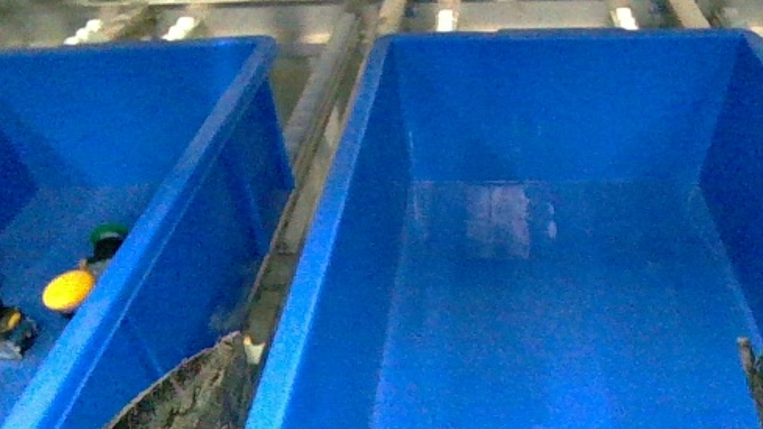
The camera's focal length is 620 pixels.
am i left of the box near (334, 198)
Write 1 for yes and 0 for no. 0
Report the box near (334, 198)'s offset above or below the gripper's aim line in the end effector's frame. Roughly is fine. Shift 13 cm down.
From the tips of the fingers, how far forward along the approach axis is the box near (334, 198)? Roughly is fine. 30 cm along the approach axis.
